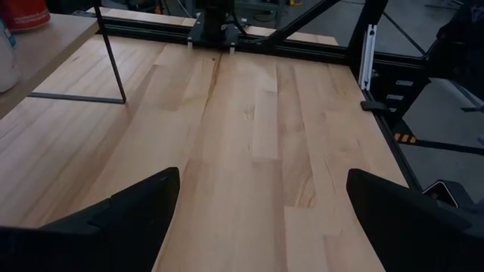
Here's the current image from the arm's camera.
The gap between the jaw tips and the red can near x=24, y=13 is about 0.341 meters.
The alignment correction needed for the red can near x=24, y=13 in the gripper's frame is 0.256 meters left and 0.093 meters up.
